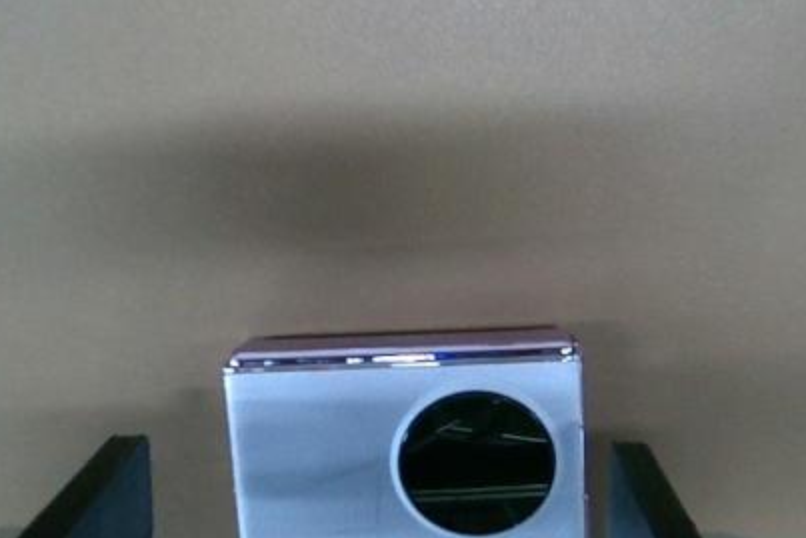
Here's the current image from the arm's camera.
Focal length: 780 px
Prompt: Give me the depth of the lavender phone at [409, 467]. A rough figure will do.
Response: 16 cm

